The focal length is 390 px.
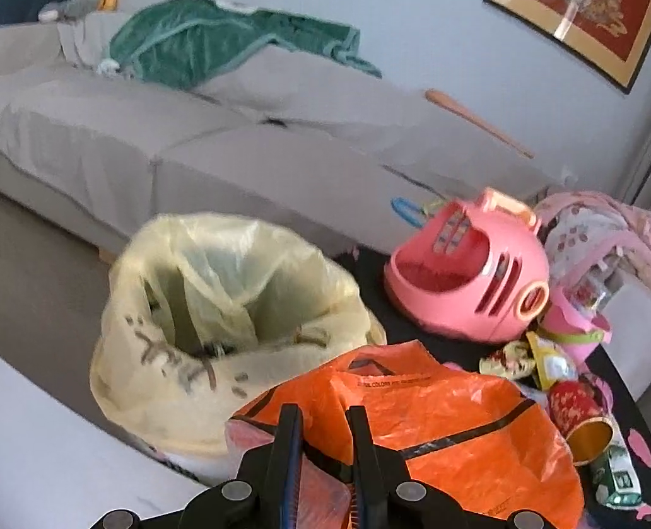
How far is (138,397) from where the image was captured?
250mm

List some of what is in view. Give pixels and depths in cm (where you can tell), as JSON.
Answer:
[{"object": "orange plastic bag", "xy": [446, 428]}, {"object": "grey sofa", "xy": [168, 138], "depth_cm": 91.9}]

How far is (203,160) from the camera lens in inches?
33.99

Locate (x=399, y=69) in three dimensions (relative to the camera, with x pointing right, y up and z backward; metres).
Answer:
(0.289, 0.779, -1.374)

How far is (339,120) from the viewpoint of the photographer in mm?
1288

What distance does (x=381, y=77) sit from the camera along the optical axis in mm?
1401

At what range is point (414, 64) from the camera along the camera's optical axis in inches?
53.37

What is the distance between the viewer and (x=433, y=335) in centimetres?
44.5

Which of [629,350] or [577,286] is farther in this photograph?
[629,350]

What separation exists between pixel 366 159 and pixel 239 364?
3.669 ft

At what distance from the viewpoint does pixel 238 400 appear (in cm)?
25.1

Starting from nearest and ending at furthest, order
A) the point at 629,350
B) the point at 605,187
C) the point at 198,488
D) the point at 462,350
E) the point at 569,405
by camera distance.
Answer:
1. the point at 198,488
2. the point at 569,405
3. the point at 462,350
4. the point at 629,350
5. the point at 605,187

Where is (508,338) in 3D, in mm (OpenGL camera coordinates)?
(235, -90, -452)

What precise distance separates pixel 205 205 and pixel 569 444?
80.9 cm

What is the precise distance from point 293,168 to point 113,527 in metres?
0.981

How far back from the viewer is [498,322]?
43.7 cm

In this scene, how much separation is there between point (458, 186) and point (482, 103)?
411 mm

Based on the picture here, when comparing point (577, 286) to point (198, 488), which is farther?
point (577, 286)
